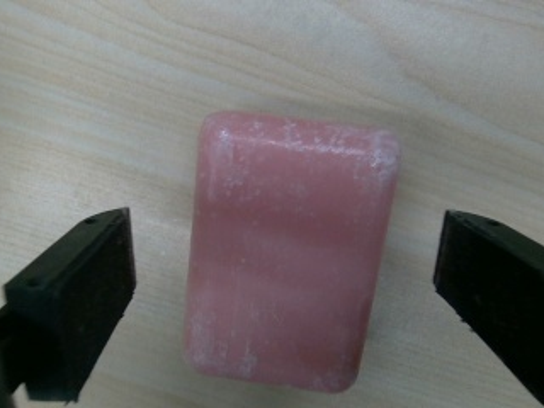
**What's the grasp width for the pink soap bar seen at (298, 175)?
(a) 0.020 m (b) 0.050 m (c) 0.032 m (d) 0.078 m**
(b) 0.050 m

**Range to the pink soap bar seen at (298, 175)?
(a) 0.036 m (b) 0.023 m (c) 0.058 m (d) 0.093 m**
(d) 0.093 m

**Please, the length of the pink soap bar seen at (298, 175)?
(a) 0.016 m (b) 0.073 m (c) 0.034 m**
(b) 0.073 m

